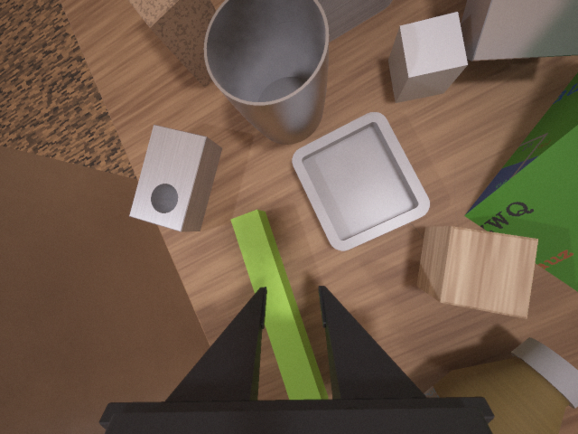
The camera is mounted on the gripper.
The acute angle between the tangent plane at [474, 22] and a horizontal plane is 90°.
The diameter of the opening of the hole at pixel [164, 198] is 20 millimetres.
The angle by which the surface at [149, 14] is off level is 1°.
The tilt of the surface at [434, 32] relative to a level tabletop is 0°.
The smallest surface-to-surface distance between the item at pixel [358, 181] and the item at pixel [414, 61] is 18 millimetres.
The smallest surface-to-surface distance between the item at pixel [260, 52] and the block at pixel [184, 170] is 29 millimetres.
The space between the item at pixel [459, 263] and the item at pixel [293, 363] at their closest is 81 millimetres.
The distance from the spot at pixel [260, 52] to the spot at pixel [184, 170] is 90 millimetres.
